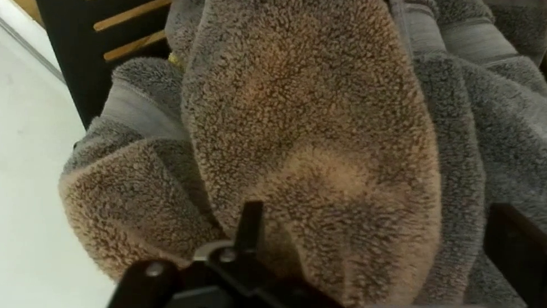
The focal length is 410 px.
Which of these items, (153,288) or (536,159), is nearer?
(153,288)

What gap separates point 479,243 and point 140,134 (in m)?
0.26

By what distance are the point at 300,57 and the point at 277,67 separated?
1.5 cm

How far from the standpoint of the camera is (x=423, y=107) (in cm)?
21.7

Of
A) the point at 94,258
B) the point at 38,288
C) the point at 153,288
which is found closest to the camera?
the point at 153,288

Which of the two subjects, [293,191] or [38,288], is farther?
[38,288]

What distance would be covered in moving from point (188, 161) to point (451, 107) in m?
0.18

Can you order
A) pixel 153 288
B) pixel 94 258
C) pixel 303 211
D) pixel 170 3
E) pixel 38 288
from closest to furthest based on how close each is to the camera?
pixel 153 288, pixel 303 211, pixel 94 258, pixel 170 3, pixel 38 288

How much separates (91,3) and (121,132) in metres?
0.14

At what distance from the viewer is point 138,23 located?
0.40 meters

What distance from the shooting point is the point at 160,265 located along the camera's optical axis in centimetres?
10.9

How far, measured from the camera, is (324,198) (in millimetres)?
201

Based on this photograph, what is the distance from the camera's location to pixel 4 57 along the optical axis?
852 mm

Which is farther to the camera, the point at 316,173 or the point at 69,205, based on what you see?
the point at 69,205

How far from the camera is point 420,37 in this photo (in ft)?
0.81

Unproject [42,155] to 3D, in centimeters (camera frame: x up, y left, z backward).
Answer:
(-0.5, 49.4, -91.6)

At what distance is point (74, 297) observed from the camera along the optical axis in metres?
1.04

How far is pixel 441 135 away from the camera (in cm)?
22.8

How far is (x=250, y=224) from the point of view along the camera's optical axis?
5.35 inches

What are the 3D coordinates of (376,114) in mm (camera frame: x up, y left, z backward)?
(21, -56, -219)

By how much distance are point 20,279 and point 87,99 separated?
811 mm

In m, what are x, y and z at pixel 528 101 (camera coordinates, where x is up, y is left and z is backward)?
(0.036, -0.174, -0.269)

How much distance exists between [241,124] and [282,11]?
2.83 inches
